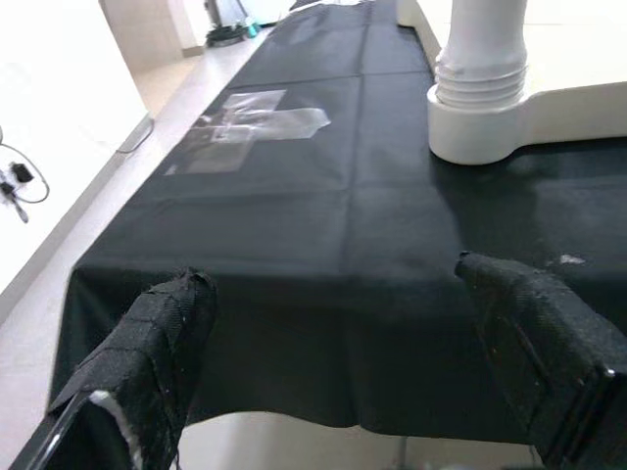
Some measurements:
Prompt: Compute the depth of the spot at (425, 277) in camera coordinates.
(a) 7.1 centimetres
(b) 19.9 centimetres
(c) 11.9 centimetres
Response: b

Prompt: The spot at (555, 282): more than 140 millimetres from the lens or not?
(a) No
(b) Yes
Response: a

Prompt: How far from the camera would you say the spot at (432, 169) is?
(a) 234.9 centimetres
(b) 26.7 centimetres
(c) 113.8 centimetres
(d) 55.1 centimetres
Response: b

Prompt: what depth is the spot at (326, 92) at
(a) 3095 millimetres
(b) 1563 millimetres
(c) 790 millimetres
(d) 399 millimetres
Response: d

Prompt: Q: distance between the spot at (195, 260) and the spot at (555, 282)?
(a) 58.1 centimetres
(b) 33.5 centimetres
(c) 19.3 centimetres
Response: c

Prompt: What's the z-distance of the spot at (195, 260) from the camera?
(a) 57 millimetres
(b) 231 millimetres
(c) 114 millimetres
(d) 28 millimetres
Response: b

